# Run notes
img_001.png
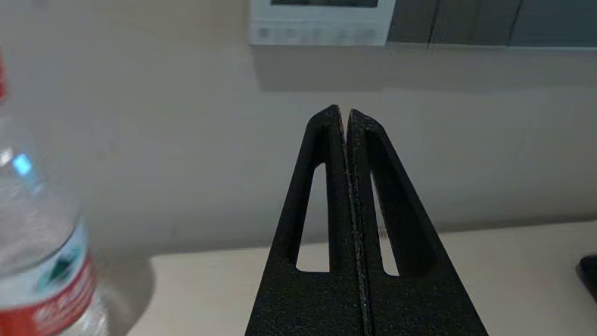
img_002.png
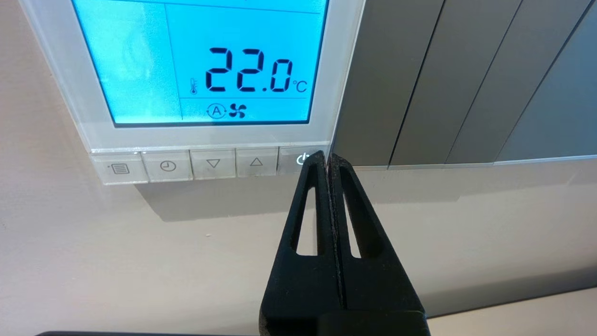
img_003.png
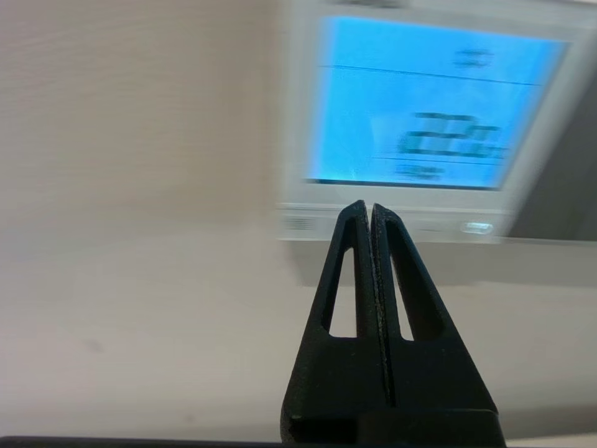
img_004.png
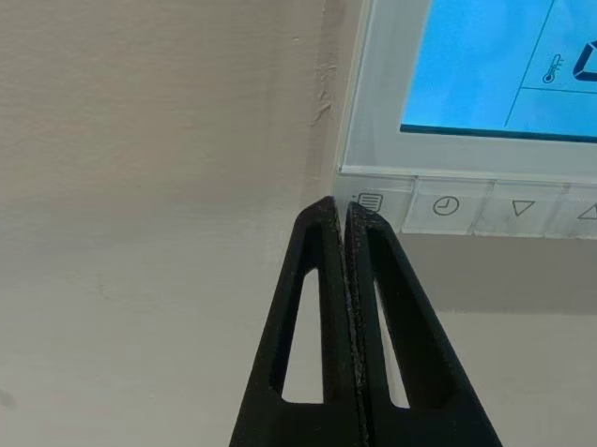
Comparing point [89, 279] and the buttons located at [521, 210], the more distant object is point [89, 279].
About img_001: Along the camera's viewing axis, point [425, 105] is 35.7 cm out.
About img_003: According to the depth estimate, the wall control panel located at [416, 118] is 11.6 cm from the camera.
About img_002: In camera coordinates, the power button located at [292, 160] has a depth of 11.8 cm.
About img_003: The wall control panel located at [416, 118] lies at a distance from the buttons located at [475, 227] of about 5.2 cm.
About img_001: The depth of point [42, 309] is 24.1 cm.
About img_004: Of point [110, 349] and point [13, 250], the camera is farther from point [110, 349].
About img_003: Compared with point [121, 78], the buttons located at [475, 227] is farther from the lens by 2.1 cm.
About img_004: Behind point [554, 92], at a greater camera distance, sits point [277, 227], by 3.5 cm.
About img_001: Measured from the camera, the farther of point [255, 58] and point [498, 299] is point [498, 299].
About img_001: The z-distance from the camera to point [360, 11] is 28.2 cm.
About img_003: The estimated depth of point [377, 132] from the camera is 11.8 cm.
